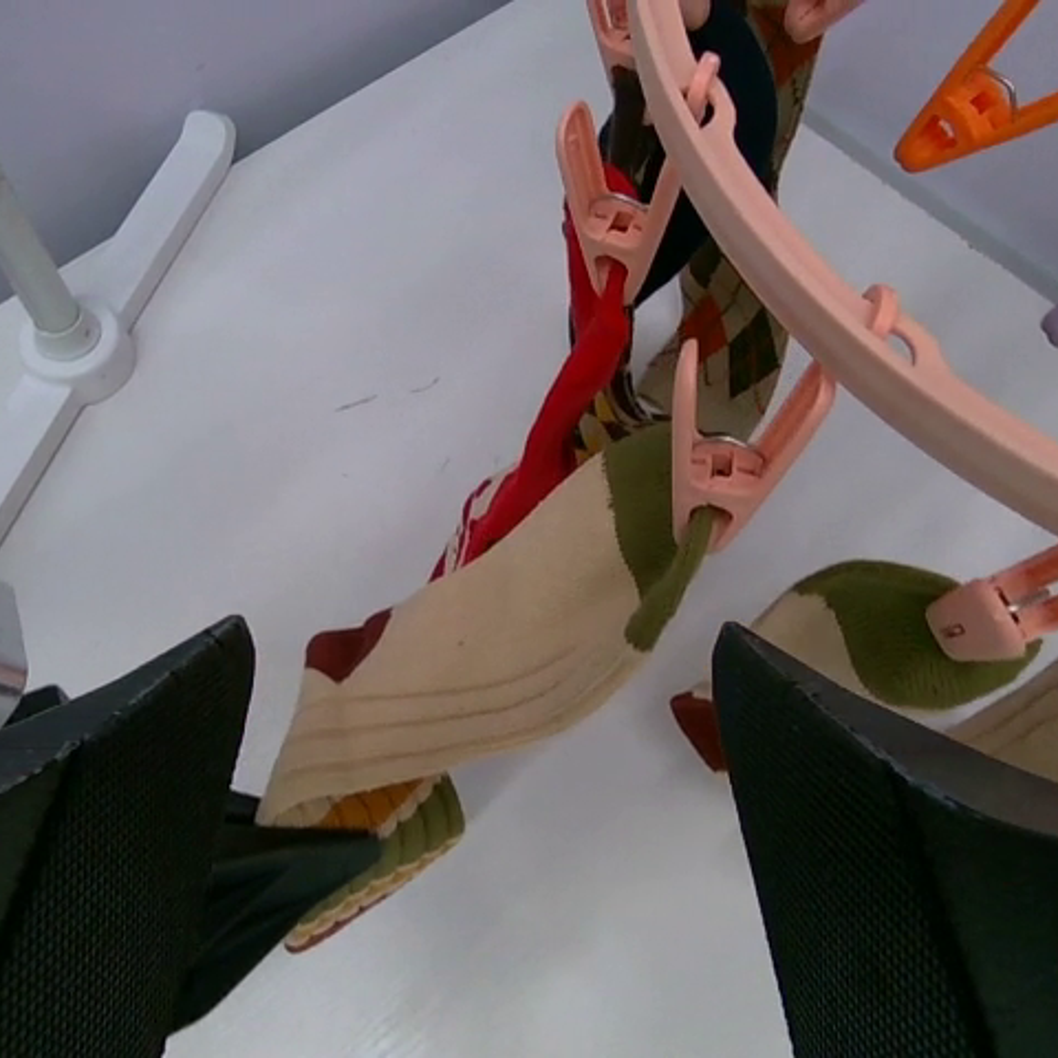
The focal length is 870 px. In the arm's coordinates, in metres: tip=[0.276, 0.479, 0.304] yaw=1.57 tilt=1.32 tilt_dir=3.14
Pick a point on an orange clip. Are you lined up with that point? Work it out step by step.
Orange clip: at (973, 111)
Going straight down, the gripper lands at: (478, 758)
Offset right in the picture ≈ 0.126 m
Offset up in the picture ≈ 0.145 m
Picture right, in the arm's axes = (cos(yaw), sin(yaw)) = (cos(1.57), sin(1.57)) = (0.001, 1.000)
Picture up, in the arm's axes = (-sin(yaw), cos(yaw)) = (-1.000, 0.001)
Move = offset right * picture right + offset up * picture up = 0.126 * (0.001, 1.000) + 0.145 * (-1.000, 0.001) = (-0.145, 0.126) m
Goal = tip + move = (0.276, 0.479) + (-0.145, 0.126) = (0.131, 0.605) m
Distance to move = sqrt((-0.145)^2 + 0.126^2) = 0.192 m
Lined up (within 0.02 m)? 0.192 >= 0.02, so no
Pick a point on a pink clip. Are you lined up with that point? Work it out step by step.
Pink clip: at (728, 474)
Going straight down, the gripper lands at: (478, 758)
Offset right in the picture ≈ 0.057 m
Offset up in the picture ≈ 0.048 m
Picture right, in the arm's axes = (cos(yaw), sin(yaw)) = (cos(1.57), sin(1.57)) = (0.001, 1.000)
Picture up, in the arm's axes = (-sin(yaw), cos(yaw)) = (-1.000, 0.001)
Move = offset right * picture right + offset up * picture up = 0.057 * (0.001, 1.000) + 0.048 * (-1.000, 0.001) = (-0.048, 0.057) m
Goal = tip + move = (0.276, 0.479) + (-0.048, 0.057) = (0.228, 0.536) m
Distance to move = sqrt((-0.048)^2 + 0.057^2) = 0.075 m
Lined up (within 0.02 m)? 0.075 >= 0.02, so no
